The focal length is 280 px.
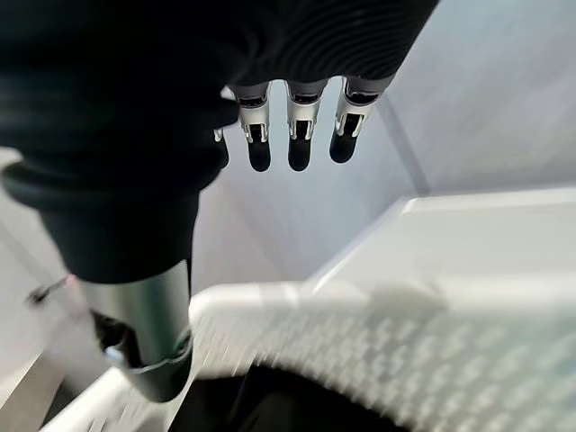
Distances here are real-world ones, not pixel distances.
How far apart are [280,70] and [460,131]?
515mm

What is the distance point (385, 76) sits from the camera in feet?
0.325

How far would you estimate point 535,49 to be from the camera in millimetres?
354

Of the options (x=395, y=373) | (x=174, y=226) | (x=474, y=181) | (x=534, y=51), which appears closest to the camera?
(x=174, y=226)

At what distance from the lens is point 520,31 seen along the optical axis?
1.167 ft

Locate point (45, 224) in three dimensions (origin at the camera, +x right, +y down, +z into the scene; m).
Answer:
(-0.050, -0.001, 0.063)

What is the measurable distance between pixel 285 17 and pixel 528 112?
1.633 ft

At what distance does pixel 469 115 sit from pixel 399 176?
0.176m

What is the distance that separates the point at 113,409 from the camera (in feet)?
0.586

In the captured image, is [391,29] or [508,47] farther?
[508,47]

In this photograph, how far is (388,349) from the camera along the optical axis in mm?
176

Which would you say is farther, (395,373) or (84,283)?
(395,373)

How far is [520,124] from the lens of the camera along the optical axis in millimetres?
408

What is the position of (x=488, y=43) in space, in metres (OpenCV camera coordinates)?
(0.297, -0.258, 0.389)

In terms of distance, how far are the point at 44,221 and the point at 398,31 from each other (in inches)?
3.95

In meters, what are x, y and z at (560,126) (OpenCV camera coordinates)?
(0.384, -0.138, 0.374)

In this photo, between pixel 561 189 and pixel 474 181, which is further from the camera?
pixel 474 181

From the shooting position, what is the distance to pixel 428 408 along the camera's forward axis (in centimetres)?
13.7

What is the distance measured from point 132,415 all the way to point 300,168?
0.195 m

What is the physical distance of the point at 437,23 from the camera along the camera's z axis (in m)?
0.422

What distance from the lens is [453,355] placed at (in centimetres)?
15.5

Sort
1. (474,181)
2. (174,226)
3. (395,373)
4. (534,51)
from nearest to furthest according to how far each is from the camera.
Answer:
1. (174,226)
2. (395,373)
3. (534,51)
4. (474,181)

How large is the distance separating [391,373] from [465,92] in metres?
0.468
